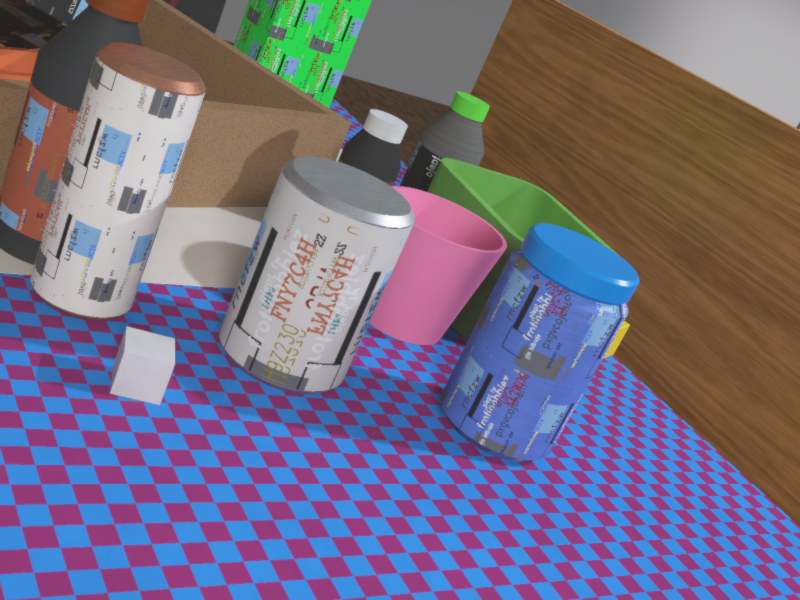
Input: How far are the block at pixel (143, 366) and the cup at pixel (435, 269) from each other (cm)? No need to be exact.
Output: 21
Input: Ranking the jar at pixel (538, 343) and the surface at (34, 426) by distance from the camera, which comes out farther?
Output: jar at pixel (538, 343)
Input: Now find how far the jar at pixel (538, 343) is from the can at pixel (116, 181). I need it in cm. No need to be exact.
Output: 23
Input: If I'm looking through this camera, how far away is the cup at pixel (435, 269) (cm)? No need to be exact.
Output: 61
